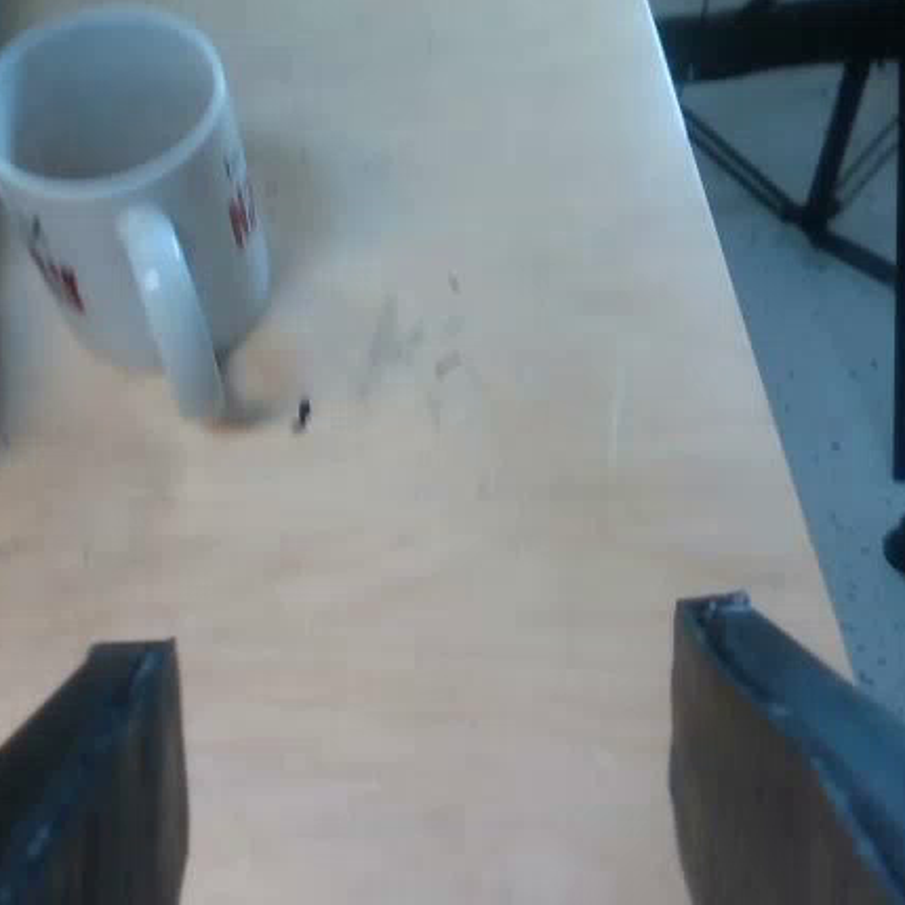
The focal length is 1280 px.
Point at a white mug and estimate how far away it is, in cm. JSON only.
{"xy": [108, 135], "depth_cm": 46.2}
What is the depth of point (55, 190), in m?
0.397
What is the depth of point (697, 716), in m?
0.112
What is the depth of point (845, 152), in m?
1.344
